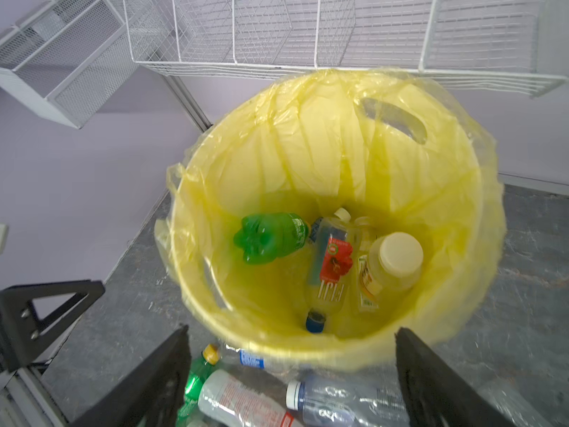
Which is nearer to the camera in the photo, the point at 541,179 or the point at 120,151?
the point at 541,179

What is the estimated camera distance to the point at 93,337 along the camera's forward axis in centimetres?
56.4

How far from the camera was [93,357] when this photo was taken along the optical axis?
54.0 cm

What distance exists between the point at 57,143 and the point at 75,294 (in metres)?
0.408

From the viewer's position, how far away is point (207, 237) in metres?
0.255

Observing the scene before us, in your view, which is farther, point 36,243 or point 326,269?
point 36,243

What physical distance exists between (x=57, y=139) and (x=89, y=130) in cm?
6.4

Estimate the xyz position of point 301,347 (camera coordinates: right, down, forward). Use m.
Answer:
(0.011, 0.077, 0.151)

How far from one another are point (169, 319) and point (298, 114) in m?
0.475

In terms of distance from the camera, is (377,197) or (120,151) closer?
(377,197)

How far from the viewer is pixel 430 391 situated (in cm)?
7.2

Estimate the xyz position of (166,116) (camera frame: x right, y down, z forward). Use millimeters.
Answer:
(-347, -269, 712)

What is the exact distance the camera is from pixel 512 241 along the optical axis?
394mm

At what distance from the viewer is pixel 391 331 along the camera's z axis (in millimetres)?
136

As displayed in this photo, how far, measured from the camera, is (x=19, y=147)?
19.04 inches

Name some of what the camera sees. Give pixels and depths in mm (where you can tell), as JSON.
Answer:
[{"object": "clear bottle", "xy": [331, 265]}, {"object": "yellow bag", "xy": [315, 159], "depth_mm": 361}, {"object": "green bottle", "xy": [267, 237], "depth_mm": 311}, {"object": "cream-capped bottle", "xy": [395, 258], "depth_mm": 241}]

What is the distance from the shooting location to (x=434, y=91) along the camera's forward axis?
0.655ft

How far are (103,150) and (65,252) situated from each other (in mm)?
243
